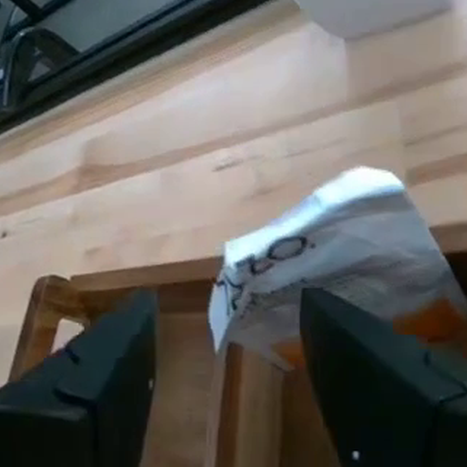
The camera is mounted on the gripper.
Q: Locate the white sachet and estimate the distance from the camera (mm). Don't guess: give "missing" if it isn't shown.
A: 336,277, 108 millimetres
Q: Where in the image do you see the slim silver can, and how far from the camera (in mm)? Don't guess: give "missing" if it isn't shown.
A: missing
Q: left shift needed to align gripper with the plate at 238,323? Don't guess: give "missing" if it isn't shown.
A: missing
